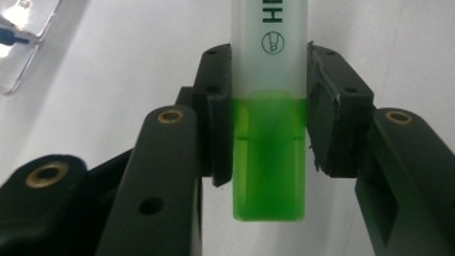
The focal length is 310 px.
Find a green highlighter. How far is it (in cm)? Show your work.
Location: (269, 41)
Edge pixels: (233, 75), (305, 75)
Size in the image = 305 - 233 = 72 px
Actual size ≈ 2.1 cm
Distance from the camera = focal length * actual size / size in the image = 310 * 2.1 / 72 = 9.0 cm
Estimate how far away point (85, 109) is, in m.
0.19
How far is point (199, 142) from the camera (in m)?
0.08
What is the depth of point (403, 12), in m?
0.17
